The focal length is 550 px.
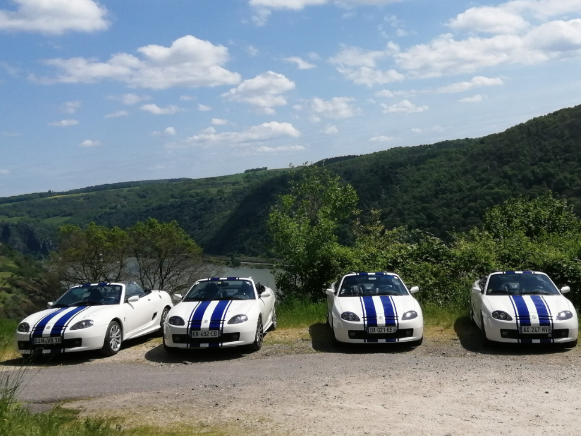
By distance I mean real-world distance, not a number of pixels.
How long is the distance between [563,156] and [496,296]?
32.1 metres

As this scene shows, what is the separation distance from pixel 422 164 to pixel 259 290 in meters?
41.5

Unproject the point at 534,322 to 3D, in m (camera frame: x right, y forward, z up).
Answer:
(4.36, 9.82, -1.87)

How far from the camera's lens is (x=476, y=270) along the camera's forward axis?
1477 cm

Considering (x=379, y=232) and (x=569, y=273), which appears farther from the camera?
(x=379, y=232)

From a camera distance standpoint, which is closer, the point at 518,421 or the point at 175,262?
the point at 518,421

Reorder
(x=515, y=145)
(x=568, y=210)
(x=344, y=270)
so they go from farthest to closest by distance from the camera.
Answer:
(x=515, y=145) > (x=568, y=210) > (x=344, y=270)

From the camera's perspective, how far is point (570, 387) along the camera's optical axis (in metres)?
7.31

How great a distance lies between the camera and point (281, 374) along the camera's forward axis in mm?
8458

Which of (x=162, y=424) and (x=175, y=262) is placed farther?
(x=175, y=262)

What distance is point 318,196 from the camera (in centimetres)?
1881

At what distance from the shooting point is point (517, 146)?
142ft

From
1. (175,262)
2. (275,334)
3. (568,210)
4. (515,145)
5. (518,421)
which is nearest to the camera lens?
(518,421)

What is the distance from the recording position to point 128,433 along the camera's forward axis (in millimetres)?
5311

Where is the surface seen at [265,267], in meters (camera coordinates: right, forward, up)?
(-1.03, 22.52, -2.01)

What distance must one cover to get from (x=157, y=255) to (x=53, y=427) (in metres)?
32.9

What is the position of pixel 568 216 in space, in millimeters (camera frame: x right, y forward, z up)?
(9944, 19681, 63)

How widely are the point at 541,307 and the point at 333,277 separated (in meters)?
6.72

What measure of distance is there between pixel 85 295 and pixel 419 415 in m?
8.13

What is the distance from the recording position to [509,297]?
10.7 m

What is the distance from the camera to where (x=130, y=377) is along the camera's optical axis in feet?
28.5

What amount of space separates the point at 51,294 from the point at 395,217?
2264 cm

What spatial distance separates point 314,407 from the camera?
6.46 meters
